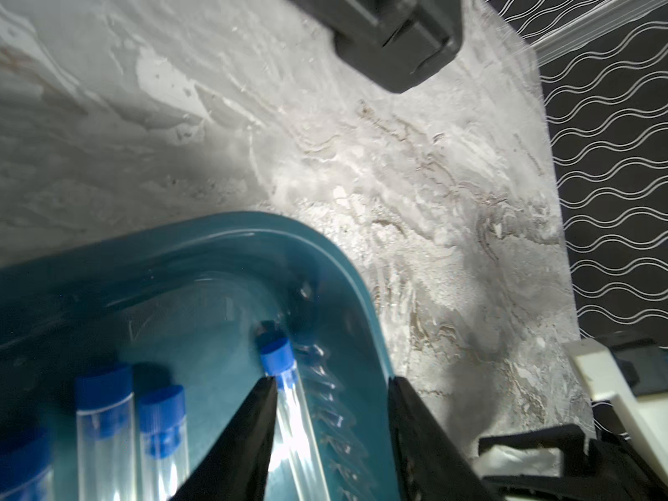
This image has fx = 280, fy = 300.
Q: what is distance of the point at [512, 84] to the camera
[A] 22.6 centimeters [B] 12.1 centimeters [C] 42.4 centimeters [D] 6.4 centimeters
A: C
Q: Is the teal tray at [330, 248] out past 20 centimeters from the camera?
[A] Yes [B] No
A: B
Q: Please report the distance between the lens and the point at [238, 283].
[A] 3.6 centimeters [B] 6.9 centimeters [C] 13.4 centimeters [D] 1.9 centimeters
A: C
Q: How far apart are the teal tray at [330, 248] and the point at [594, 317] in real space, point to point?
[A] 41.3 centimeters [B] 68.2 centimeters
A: B
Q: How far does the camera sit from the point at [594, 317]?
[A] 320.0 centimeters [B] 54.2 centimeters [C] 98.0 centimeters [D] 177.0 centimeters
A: B
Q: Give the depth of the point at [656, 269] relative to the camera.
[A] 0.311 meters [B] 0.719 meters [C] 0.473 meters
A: C
